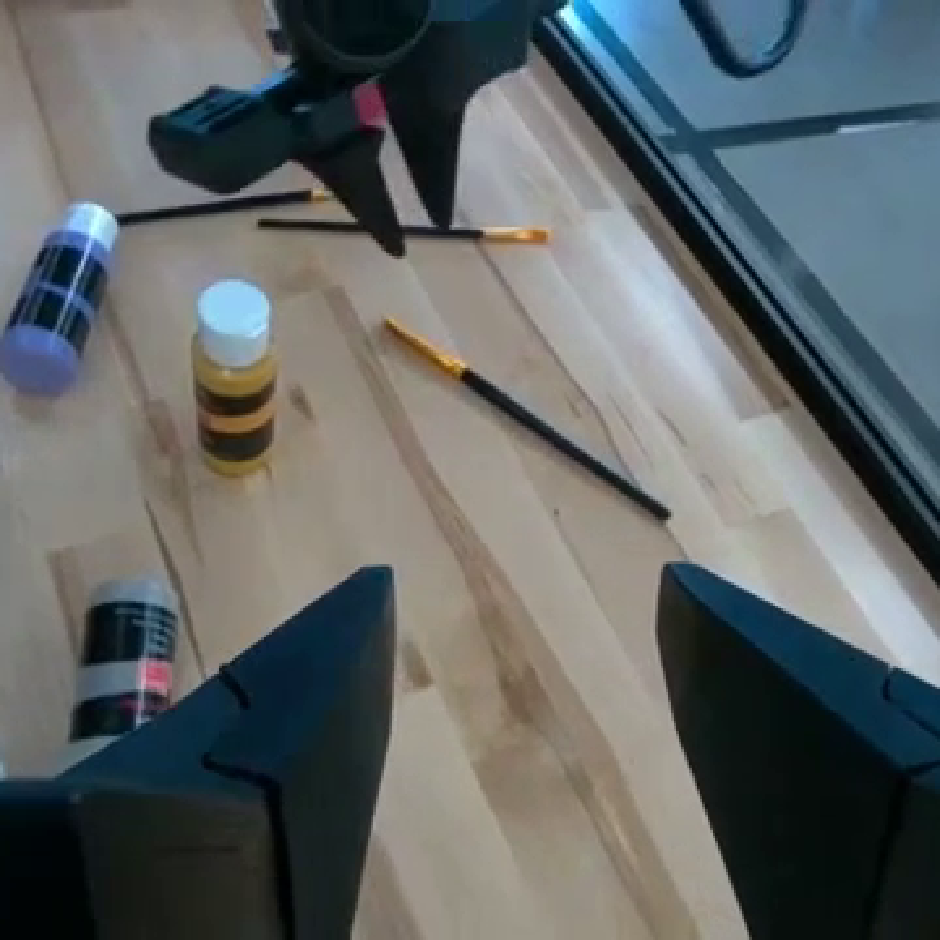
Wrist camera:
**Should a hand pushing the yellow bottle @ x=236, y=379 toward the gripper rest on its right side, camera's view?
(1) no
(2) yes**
1

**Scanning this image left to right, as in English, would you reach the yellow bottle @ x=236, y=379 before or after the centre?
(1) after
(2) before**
2

